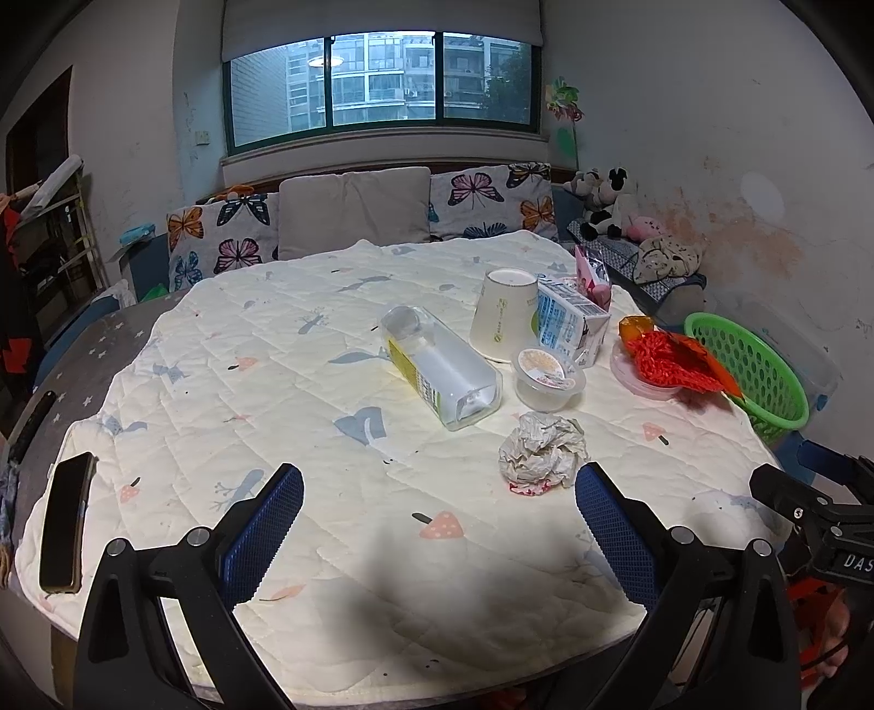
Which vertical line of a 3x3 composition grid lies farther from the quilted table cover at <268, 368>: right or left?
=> right
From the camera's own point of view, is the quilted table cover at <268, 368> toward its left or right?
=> left
